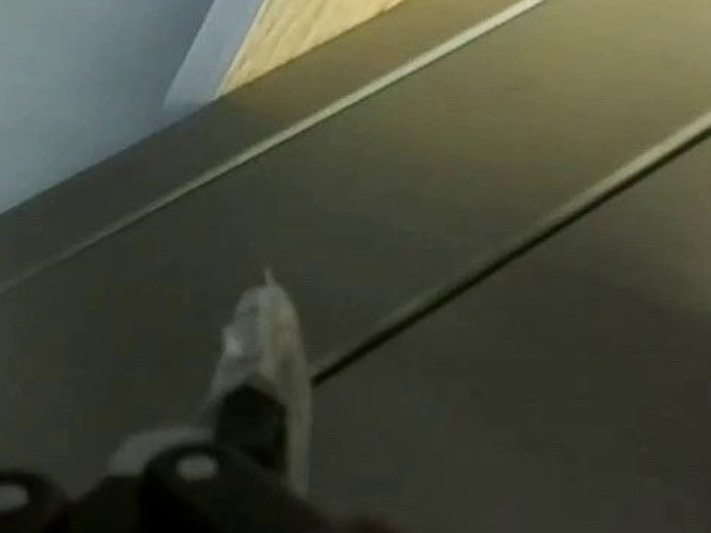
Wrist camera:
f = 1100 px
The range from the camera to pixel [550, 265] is 8.6 inches.
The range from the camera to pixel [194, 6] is 13.9 inches.
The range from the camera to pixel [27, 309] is 10.1 inches.
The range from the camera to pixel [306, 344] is 8.6 inches.
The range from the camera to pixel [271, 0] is 12.8 inches.
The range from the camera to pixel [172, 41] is 14.0 inches.
